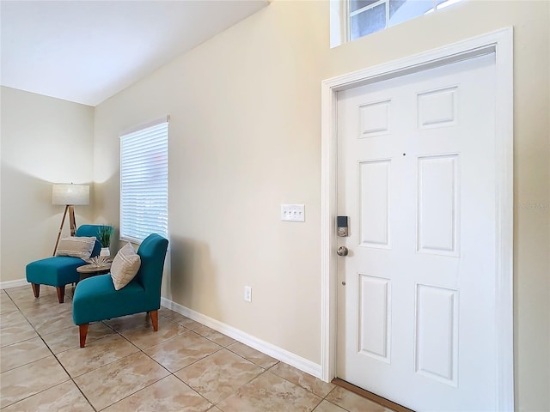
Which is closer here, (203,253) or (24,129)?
(203,253)

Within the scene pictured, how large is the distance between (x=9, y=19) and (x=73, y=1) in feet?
2.42

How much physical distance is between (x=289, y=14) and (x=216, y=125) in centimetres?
108

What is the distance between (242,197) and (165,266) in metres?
1.49

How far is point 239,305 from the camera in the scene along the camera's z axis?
8.02 feet

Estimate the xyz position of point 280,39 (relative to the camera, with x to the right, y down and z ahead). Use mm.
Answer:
(41, -1241, 2111)

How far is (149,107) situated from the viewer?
3.45m

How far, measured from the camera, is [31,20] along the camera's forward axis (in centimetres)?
239

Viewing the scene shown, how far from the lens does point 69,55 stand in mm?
2961

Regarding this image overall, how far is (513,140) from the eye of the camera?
49.6 inches

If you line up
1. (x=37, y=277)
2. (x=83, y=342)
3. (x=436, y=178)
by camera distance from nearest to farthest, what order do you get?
(x=436, y=178), (x=83, y=342), (x=37, y=277)

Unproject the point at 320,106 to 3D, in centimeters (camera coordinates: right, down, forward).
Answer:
(30, -67, 190)

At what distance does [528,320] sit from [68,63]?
443cm

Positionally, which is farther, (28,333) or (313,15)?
(28,333)

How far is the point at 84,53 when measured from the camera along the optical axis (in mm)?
2916

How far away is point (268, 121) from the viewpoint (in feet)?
7.20

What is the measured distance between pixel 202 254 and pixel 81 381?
1264 mm

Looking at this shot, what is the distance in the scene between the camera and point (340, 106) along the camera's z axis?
187cm

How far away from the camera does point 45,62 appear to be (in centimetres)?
313

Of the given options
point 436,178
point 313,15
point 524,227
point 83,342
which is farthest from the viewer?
point 83,342

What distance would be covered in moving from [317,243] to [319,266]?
0.16 meters

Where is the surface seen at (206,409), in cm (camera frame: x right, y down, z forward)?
(-39, 117, 163)

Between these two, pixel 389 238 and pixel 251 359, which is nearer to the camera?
pixel 389 238
